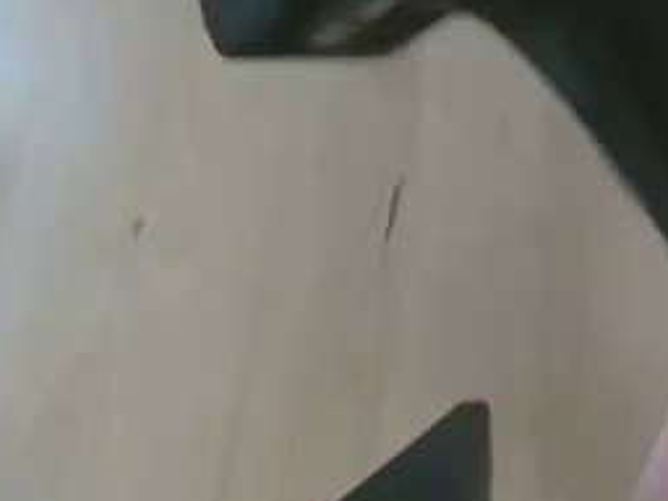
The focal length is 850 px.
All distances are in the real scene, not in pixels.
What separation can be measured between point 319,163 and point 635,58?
0.176m

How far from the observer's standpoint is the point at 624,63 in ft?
0.473

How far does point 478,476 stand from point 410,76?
25.3cm

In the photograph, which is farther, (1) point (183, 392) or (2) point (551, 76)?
(1) point (183, 392)

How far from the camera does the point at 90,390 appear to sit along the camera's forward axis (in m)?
0.280

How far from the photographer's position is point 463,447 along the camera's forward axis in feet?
0.288

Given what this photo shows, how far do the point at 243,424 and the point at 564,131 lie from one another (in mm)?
148

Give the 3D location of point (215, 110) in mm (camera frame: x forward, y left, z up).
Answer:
(332, 41, 51)

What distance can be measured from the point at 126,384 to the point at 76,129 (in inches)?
4.30

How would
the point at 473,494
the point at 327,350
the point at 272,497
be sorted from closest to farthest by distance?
the point at 473,494 < the point at 272,497 < the point at 327,350

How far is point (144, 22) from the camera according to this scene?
364mm

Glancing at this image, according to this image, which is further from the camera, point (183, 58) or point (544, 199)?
point (183, 58)

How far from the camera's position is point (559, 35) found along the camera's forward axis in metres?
0.150

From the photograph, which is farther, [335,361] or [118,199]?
[118,199]

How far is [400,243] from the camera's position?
28.5 centimetres

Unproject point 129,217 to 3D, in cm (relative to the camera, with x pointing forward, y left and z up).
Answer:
(31.3, 6.8, 1.0)

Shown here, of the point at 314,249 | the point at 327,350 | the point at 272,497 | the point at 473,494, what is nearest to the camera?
the point at 473,494

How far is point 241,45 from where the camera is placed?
0.195 m

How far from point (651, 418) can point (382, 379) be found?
3.24 inches

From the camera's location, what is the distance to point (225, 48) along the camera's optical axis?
19.7cm

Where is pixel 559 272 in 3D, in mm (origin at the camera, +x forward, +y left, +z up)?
(267, -73, -7)

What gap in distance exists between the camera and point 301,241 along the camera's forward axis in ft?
0.964

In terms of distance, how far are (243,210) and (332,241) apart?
35 mm
